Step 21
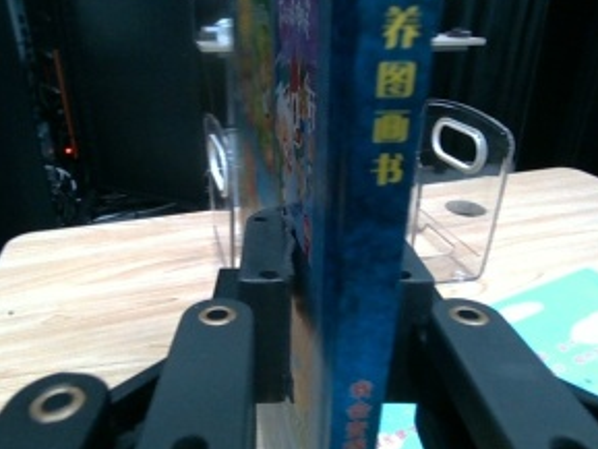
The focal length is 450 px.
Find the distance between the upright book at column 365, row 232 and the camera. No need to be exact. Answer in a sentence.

Its depth is about 6 cm.

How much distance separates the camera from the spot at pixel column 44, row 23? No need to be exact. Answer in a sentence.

It's 162 cm away.

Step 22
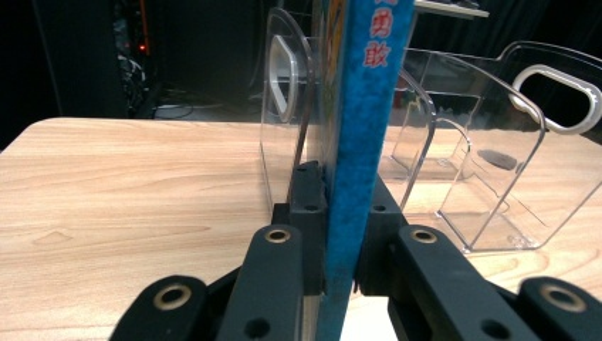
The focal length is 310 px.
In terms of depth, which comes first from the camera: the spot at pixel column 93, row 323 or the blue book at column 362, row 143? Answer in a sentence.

The blue book at column 362, row 143 is nearer.

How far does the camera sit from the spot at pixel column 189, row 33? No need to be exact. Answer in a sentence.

It's 156 cm away.

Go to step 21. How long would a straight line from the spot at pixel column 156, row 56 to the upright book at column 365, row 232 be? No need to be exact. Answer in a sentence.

They're about 173 cm apart.

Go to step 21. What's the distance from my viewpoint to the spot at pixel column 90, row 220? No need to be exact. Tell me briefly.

About 184 cm.

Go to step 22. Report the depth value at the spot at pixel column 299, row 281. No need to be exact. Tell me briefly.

Estimated at 6 cm.

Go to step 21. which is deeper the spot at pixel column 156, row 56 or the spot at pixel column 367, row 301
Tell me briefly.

Probably the spot at pixel column 156, row 56.

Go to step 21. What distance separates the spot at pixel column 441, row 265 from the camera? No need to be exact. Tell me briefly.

Maybe 46 cm.

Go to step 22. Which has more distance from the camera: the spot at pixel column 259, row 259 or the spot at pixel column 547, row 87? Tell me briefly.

Looks like the spot at pixel column 547, row 87.

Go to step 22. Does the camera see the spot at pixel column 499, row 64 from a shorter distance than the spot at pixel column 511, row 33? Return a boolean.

True

